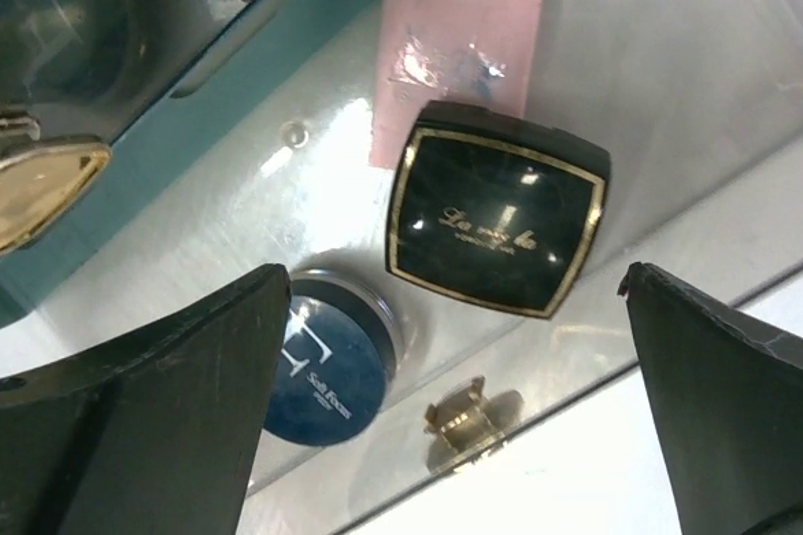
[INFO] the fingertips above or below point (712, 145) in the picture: below
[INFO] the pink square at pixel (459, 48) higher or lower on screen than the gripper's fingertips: higher
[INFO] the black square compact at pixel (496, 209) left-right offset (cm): right: 1.3
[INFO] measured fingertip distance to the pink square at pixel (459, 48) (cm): 8.2
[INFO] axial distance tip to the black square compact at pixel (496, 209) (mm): 36
